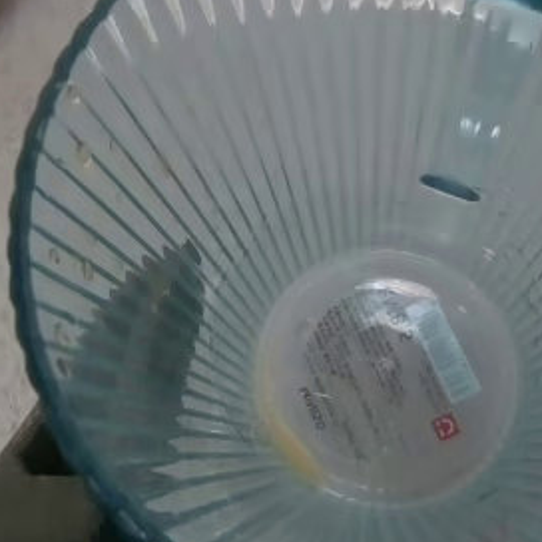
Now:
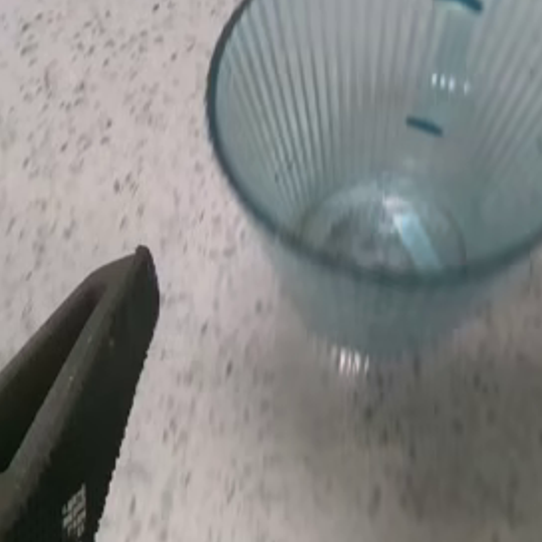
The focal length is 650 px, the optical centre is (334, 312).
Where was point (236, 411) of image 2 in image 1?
out of view
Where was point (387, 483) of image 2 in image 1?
out of view
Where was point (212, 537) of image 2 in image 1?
out of view
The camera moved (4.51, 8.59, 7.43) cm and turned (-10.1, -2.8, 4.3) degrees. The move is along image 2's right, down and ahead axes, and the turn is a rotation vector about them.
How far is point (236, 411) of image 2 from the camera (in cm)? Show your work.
Same point in image 1: out of view, so can't triangulate
Depth ≈ 22.3 cm
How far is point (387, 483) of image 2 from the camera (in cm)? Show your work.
Same point in image 1: out of view, so can't triangulate
Depth ≈ 21.7 cm
